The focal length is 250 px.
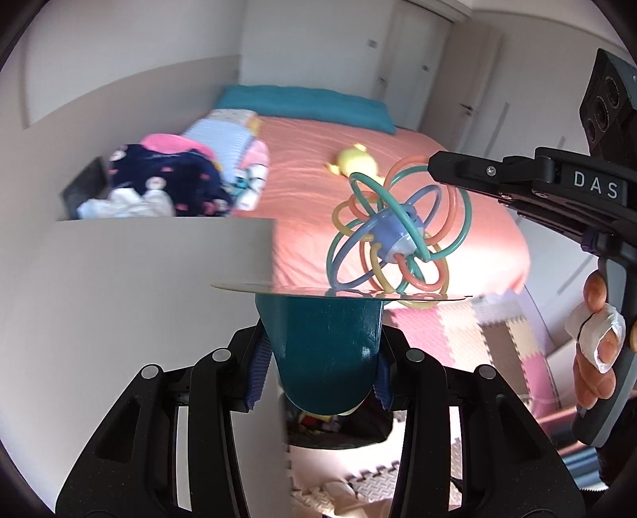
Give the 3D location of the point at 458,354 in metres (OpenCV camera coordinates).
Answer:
(0.696, 0.489, 1.026)

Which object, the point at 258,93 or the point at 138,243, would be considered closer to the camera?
the point at 138,243

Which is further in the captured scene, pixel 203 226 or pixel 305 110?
pixel 305 110

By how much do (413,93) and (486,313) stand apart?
3132 millimetres

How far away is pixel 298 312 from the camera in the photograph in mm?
86

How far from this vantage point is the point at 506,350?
41.75 inches

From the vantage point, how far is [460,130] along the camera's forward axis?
2118 millimetres

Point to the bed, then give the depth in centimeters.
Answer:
(390,146), 147.3 centimeters

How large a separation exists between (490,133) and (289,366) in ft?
8.743

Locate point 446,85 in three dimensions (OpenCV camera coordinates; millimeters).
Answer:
(1606, -2184, 2256)

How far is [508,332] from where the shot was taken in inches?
45.54

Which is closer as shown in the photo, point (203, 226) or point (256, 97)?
point (203, 226)

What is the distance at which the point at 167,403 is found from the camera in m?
0.060

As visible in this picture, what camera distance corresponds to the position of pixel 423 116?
2.975 meters

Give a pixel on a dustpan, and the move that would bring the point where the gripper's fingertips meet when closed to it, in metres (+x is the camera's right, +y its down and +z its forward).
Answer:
(325, 351), offset (0.002, -0.001, -0.047)

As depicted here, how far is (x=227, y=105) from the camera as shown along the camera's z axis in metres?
1.373

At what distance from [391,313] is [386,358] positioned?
3.716ft

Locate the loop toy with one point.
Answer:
(398, 235)

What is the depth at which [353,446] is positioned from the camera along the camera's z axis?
1.809ft

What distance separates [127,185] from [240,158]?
18.73 inches
